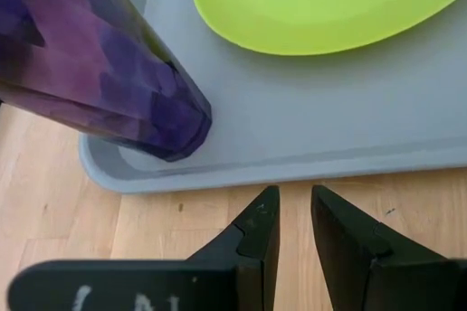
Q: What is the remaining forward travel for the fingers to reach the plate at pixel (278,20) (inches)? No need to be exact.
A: roughly 6 in
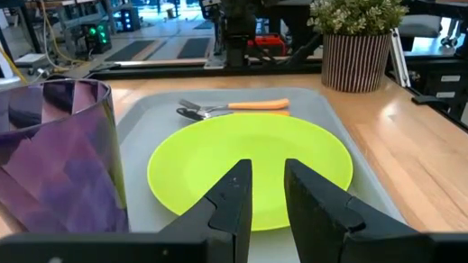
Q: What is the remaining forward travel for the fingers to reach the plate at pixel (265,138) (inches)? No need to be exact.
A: roughly 11 in
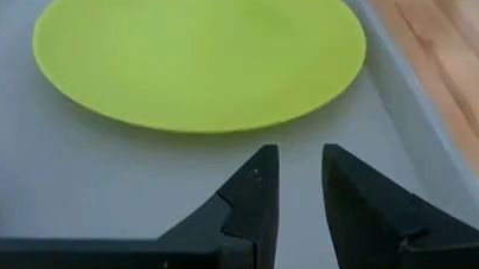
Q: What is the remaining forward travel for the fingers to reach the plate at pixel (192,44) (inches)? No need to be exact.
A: roughly 8 in
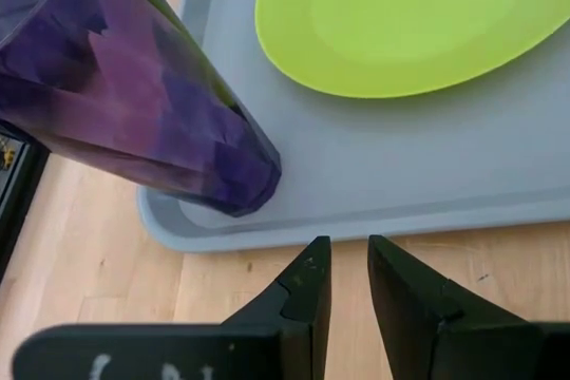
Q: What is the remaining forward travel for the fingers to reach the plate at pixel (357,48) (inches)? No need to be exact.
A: roughly 7 in
